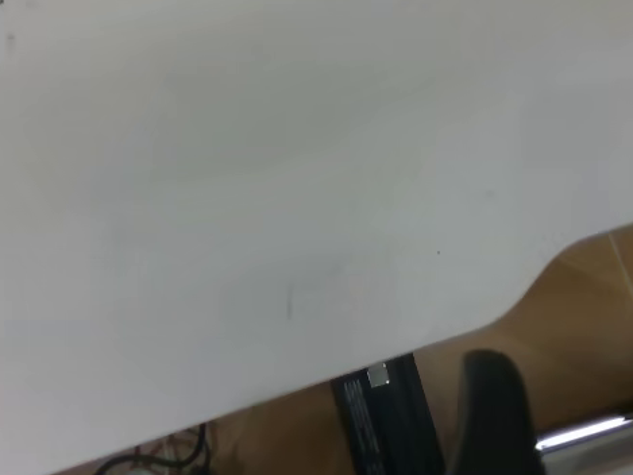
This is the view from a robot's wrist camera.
1. Does the camera see pixel (342, 2) at a greater distance than the black box? (yes/no)
no
